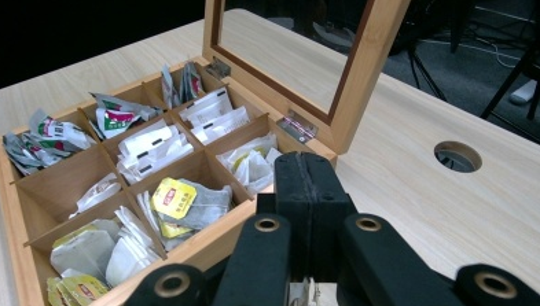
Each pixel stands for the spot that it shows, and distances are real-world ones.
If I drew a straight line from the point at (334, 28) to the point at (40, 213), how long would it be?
Approx. 28.9 centimetres
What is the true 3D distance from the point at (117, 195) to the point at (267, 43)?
Approx. 19.3 centimetres
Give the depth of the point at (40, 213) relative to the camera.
Approx. 25.4 centimetres
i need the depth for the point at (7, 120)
Approx. 42.4 centimetres
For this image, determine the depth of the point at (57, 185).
Approx. 26.3 centimetres
